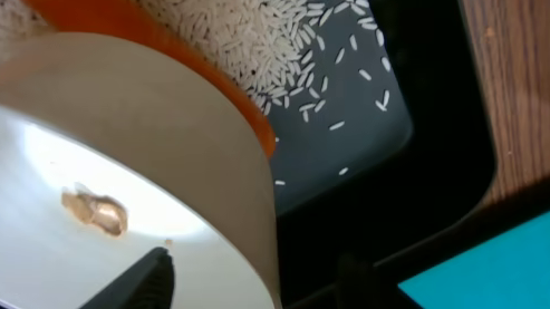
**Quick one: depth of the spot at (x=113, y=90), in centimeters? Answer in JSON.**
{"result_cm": 7.8}

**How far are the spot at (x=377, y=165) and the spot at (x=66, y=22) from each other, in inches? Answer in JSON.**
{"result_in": 5.5}

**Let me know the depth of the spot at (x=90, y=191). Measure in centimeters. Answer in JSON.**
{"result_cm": 14.4}

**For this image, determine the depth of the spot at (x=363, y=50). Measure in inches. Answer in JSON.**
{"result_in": 5.6}

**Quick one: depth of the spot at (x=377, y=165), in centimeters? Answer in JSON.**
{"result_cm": 17.6}

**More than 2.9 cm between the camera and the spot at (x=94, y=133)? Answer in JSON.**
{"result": true}

